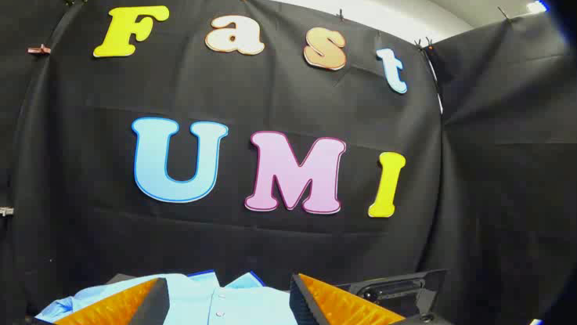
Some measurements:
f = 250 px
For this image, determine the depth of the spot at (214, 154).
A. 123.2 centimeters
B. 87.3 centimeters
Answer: B. 87.3 centimeters
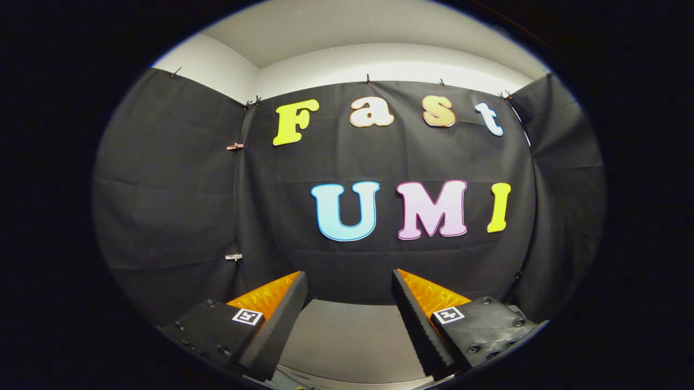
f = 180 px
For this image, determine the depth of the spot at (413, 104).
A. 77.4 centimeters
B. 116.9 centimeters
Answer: A. 77.4 centimeters
